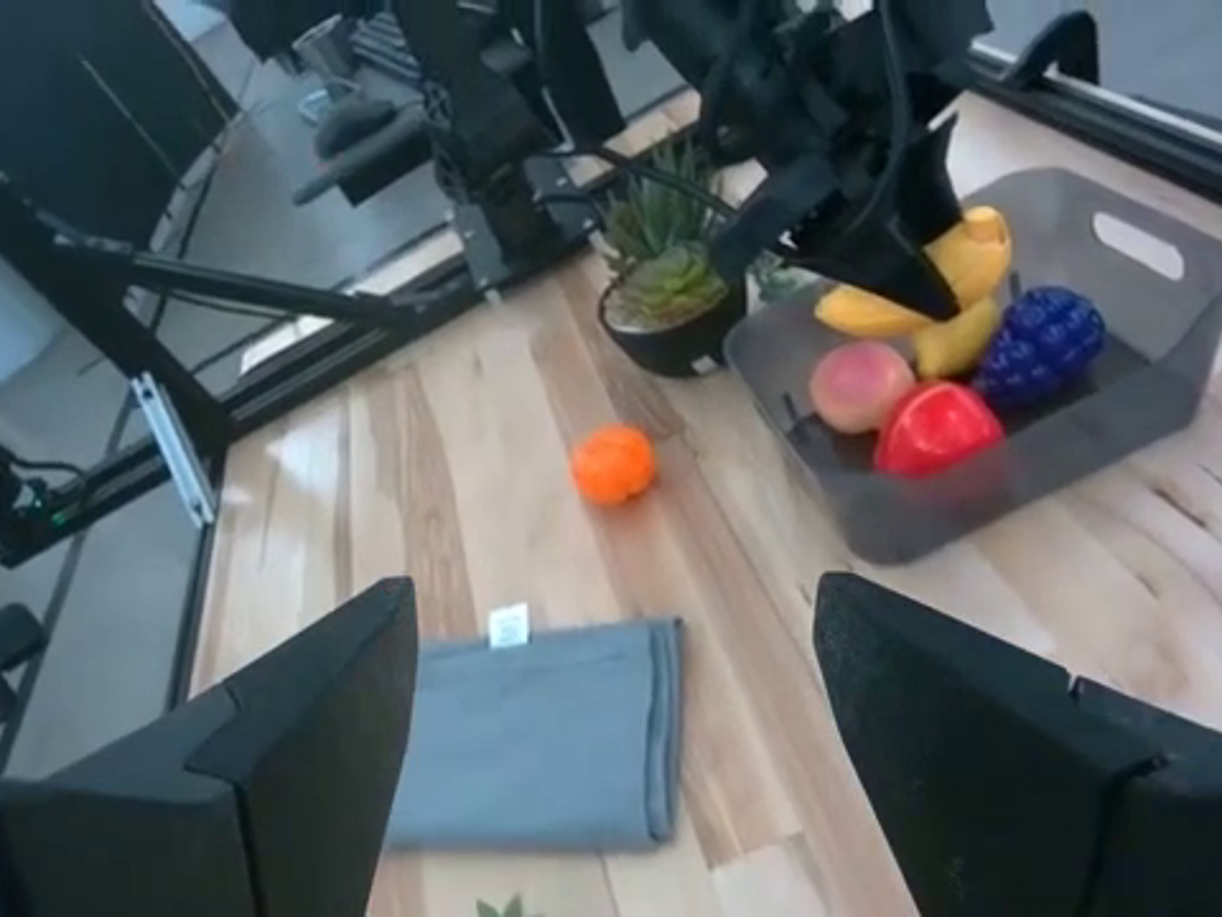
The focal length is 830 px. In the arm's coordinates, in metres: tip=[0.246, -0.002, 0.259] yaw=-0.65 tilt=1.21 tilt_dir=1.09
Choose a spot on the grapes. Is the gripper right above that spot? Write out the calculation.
Grapes: at (1037, 345)
Going straight down, the gripper lands: below the picture
Offset right in the picture ≈ 0.151 m
Offset up in the picture ≈ 0.268 m
Picture right, in the arm's axes = (cos(yaw), sin(yaw)) = (cos(-0.65), sin(-0.65)) = (0.796, -0.605)
Picture up, in the arm's axes = (-sin(yaw), cos(yaw)) = (0.605, 0.796)
Move = offset right × picture right + offset up × picture up = 0.151 × (0.796, -0.605) + 0.268 × (0.605, 0.796) = (0.282, 0.122) m
New position = tip + move = (0.246, -0.002) + (0.282, 0.122) = (0.528, 0.120) m
Distance to move = √(0.282² + 0.122²) = 0.307 m
Lined up (within 0.02 m)? 0.307 ≥ 0.02, so no
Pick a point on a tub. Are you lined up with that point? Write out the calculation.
Tub: at (1111, 406)
Going straight down, the gripper lands: below the picture
Offset right in the picture ≈ 0.161 m
Offset up in the picture ≈ 0.214 m
Picture right, in the arm's axes = (cos(yaw), sin(yaw)) = (cos(-0.65), sin(-0.65)) = (0.796, -0.605)
Picture up, in the arm's axes = (-sin(yaw), cos(yaw)) = (0.605, 0.796)
Move = offset right × picture right + offset up × picture up = 0.161 × (0.796, -0.605) + 0.214 × (0.605, 0.796) = (0.258, 0.073) m
New position = tip + move = (0.246, -0.002) + (0.258, 0.073) = (0.504, 0.071) m
Distance to move = √(0.258² + 0.073²) = 0.268 m
Lined up (within 0.02 m)? 0.268 ≥ 0.02, so no
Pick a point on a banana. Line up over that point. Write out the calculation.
Banana: at (966, 255)
Going straight down, the gripper lands: below the picture
Offset right in the picture ≈ 0.123 m
Offset up in the picture ≈ 0.263 m
Picture right, in the arm's axes = (cos(yaw), sin(yaw)) = (cos(-0.65), sin(-0.65)) = (0.796, -0.605)
Picture up, in the arm's axes = (-sin(yaw), cos(yaw)) = (0.605, 0.796)
Move = offset right × picture right + offset up × picture up = 0.123 × (0.796, -0.605) + 0.263 × (0.605, 0.796) = (0.257, 0.135) m
New position = tip + move = (0.246, -0.002) + (0.257, 0.135) = (0.503, 0.133) m
Distance to move = √(0.257² + 0.135²) = 0.290 m
Lined up already (within 0.02 m)? 0.290 ≥ 0.02, so no
